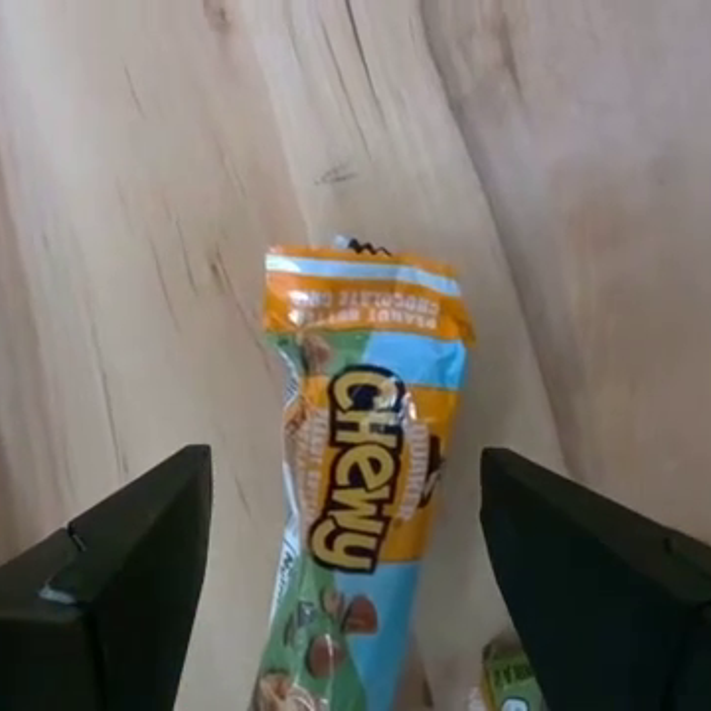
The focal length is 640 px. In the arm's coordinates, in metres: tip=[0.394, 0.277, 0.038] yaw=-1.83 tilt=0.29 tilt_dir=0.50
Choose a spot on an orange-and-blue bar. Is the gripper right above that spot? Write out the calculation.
Orange-and-blue bar: at (366, 435)
Where the gripper would land: (347, 473)
Error right in the image ≈ 0.003 m
Error up in the image ≈ 0.007 m
Image right, in the arm's axes = (cos(yaw), sin(yaw)) = (cos(-1.83), sin(-1.83)) = (-0.256, -0.967)
Image up, in the arm's axes = (-sin(yaw), cos(yaw)) = (0.967, -0.256)
Move = error right × image right + error up × image up = 0.003 × (-0.256, -0.967) + 0.007 × (0.967, -0.256) = (0.006, -0.005) m
New position = tip + move = (0.394, 0.277) + (0.006, -0.005) = (0.400, 0.272) m
Distance to move = √(0.006² + (-0.005)²) = 0.008 m
Lined up (within 0.02 m)? 0.008 < 0.02, so yes
